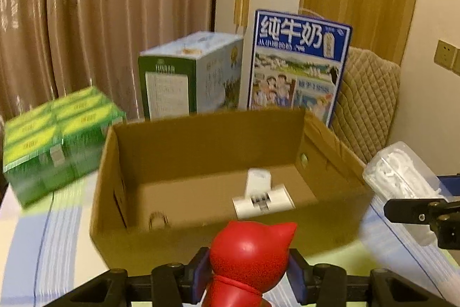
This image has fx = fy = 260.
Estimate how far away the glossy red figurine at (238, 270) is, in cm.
13.7
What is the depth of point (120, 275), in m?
0.088
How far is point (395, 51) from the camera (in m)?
0.772
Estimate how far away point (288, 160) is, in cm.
51.6
